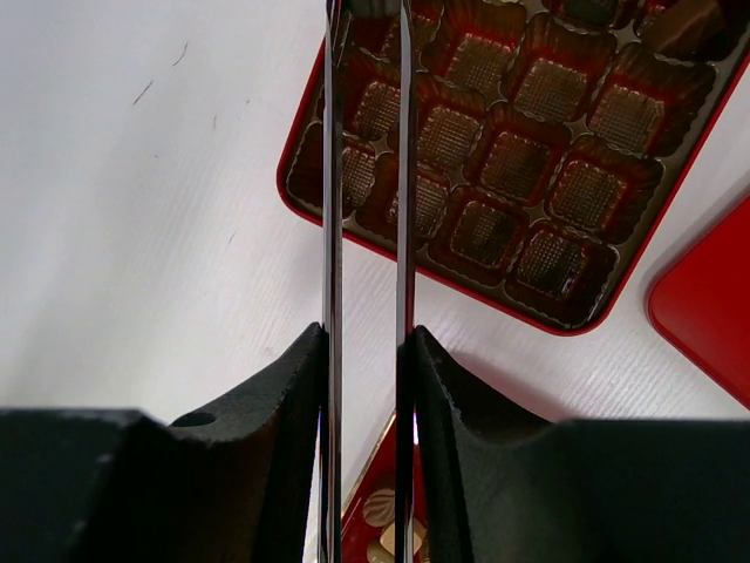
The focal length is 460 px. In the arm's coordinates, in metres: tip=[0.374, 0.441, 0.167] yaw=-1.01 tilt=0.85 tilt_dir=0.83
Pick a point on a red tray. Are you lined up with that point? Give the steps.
Red tray: at (699, 304)
Going straight down, the gripper lands at: (438, 296)
Offset right in the picture ≈ 0.141 m
Offset up in the picture ≈ 0.001 m
Picture right, in the arm's axes = (cos(yaw), sin(yaw)) = (cos(-1.01), sin(-1.01)) = (0.532, -0.847)
Picture up, in the arm's axes = (-sin(yaw), cos(yaw)) = (0.847, 0.532)
Move = offset right · picture right + offset up · picture up = 0.141 · (0.532, -0.847) + 0.001 · (0.847, 0.532) = (0.076, -0.119) m
Goal = tip + move = (0.374, 0.441) + (0.076, -0.119) = (0.450, 0.322) m
Length of the move = √(0.076² + (-0.119)²) = 0.141 m
Lined up (within 0.02 m)? 0.141 ≥ 0.02, so no
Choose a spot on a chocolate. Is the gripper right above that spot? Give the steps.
Chocolate: at (691, 22)
Going straight down, the gripper lands at: (438, 296)
Offset right in the picture ≈ 0.121 m
Offset up in the picture ≈ 0.134 m
Picture right, in the arm's axes = (cos(yaw), sin(yaw)) = (cos(-1.01), sin(-1.01)) = (0.532, -0.847)
Picture up, in the arm's axes = (-sin(yaw), cos(yaw)) = (0.847, 0.532)
Move = offset right · picture right + offset up · picture up = 0.121 · (0.532, -0.847) + 0.134 · (0.847, 0.532) = (0.178, -0.031) m
Goal = tip + move = (0.374, 0.441) + (0.178, -0.031) = (0.552, 0.410) m
Length of the move = √(0.178² + (-0.031)²) = 0.181 m
Lined up (within 0.02 m)? 0.181 ≥ 0.02, so no
